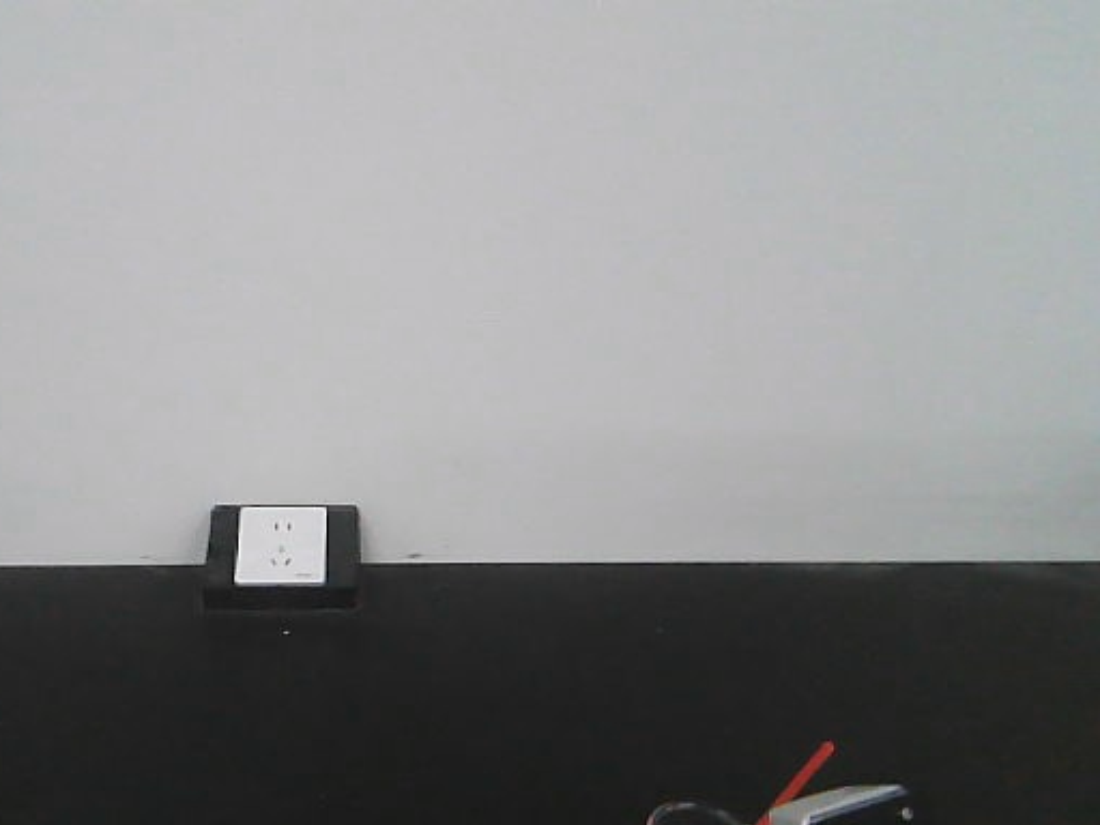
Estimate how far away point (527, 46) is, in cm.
90.1
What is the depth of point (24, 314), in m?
0.988
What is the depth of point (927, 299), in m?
0.997
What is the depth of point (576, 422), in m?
1.034
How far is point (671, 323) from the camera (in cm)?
99.7
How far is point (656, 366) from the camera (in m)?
1.011
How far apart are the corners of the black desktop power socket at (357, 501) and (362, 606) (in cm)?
11.7
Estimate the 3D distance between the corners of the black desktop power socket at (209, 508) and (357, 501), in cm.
14.9
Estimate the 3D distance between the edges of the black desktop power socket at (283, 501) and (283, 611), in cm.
11.3
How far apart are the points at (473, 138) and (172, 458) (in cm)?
41.5
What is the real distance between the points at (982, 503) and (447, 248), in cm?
61.1
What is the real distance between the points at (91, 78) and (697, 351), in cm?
59.6
